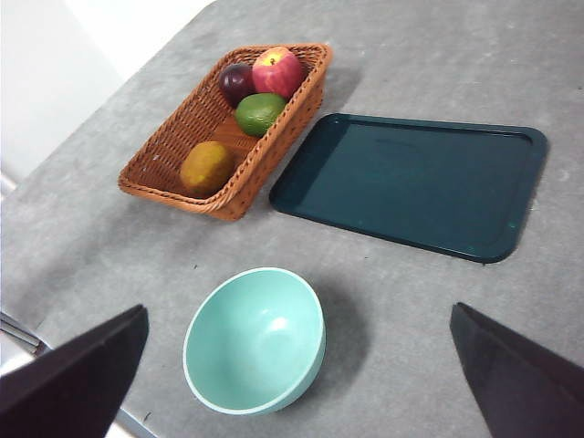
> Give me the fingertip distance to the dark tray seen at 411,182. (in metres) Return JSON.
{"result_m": 0.334}
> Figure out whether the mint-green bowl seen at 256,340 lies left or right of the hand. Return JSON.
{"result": "left"}
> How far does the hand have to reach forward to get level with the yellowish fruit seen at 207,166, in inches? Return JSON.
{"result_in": 15.0}
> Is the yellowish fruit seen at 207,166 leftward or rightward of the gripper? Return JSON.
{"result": "left"}
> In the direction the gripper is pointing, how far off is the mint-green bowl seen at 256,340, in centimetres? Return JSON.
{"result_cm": 20.6}
